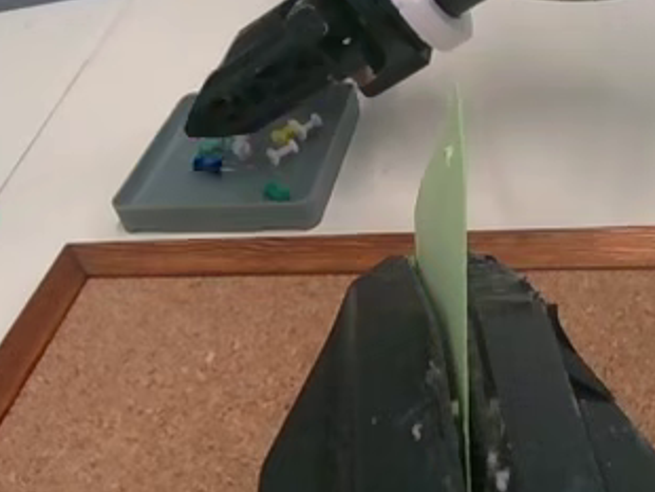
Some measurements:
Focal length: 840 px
Operator: How far off is the point at [406, 410] from whoever took this picture? Round it. Write numbers in words.
Robot: Three inches.
Operator: Relative to the camera, is the point at [83, 205] farther off than the point at [444, 262]? Yes or no?
Robot: Yes.
Operator: How far back from the lens is the point at [102, 89]? Round it. Write numbers in words.
Robot: Nineteen inches.
